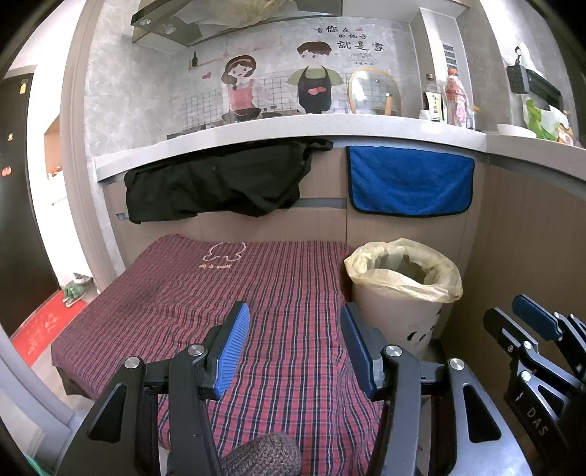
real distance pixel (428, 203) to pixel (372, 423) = 516 millimetres
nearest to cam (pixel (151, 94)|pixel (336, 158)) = Pixel (336, 158)
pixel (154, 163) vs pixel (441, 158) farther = Pixel (154, 163)
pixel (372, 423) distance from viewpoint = 215 millimetres
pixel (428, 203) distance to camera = 506 millimetres
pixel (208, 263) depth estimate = 553 millimetres
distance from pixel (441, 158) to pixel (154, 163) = 835 millimetres
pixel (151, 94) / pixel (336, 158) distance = 1119 millimetres
